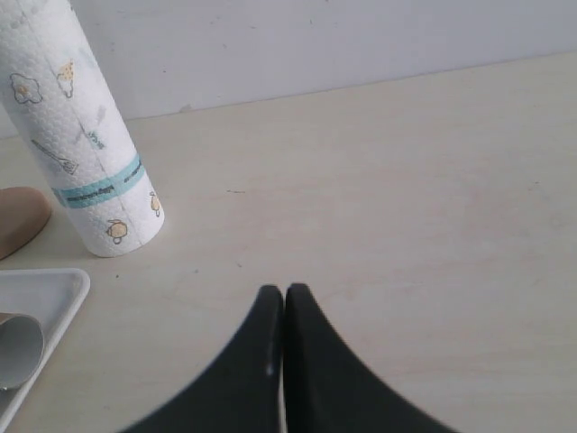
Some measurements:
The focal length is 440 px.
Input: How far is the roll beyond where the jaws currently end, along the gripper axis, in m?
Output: 0.263 m
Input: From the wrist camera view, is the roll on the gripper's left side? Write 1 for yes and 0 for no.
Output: 1
